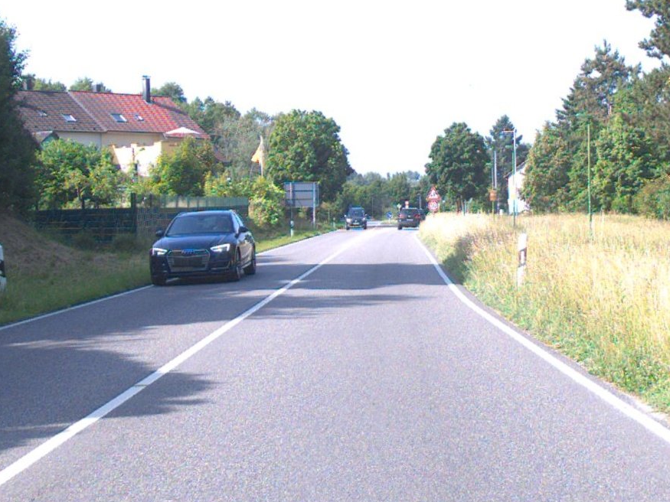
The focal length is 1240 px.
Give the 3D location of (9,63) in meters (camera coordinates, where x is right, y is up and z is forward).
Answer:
(-9.28, 5.10, 35.48)

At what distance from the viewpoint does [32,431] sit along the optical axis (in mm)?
8507

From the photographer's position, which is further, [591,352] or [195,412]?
[591,352]

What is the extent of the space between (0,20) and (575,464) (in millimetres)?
30160

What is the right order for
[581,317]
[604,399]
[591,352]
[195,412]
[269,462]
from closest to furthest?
[269,462] < [195,412] < [604,399] < [591,352] < [581,317]

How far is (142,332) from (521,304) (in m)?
5.06

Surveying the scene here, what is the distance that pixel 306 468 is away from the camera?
23.9ft

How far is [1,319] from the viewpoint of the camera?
17715 millimetres

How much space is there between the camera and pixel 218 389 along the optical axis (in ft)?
33.3

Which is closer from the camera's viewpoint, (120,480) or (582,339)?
(120,480)

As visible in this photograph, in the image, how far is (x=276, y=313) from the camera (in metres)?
17.2

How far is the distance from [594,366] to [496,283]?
776 cm

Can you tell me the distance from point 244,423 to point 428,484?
2.12m

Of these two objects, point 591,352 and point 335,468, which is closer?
point 335,468

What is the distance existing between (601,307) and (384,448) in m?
5.03

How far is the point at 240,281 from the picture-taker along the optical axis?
25620mm

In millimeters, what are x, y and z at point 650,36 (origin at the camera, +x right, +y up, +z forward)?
(13013, 8455, 50340)

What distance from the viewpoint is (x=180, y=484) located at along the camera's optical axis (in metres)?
6.99

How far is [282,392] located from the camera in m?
10.0

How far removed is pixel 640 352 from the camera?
35.4 feet

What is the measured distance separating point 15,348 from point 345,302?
6288 mm

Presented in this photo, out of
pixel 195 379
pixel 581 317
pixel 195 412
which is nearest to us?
pixel 195 412

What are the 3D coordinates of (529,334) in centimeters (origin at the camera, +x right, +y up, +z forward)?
(227, -93, 1440)
